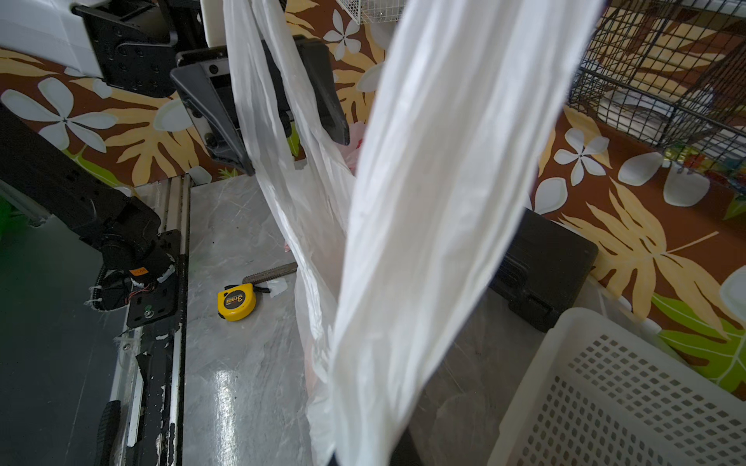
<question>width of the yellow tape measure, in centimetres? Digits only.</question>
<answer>6.2</answer>
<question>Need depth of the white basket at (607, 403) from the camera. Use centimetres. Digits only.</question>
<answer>36.1</answer>
